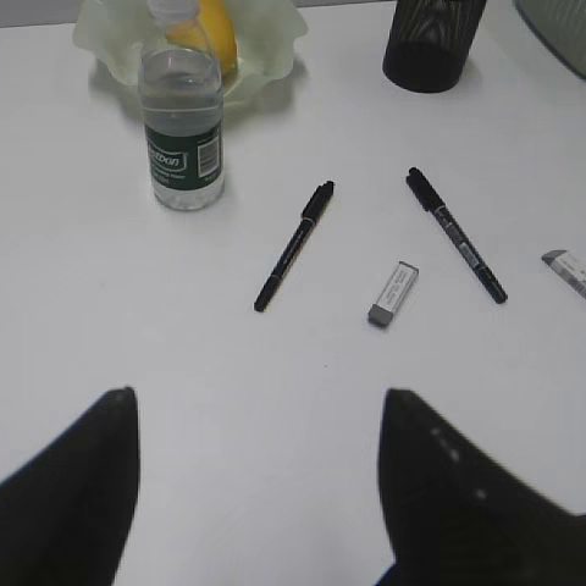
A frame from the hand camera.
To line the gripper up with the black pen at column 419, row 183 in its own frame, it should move 0.140 meters to the right and 0.039 meters down.
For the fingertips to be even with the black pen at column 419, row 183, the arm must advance 0.391 meters.
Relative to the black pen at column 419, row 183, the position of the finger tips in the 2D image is lower.
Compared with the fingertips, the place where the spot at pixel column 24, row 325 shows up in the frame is higher.
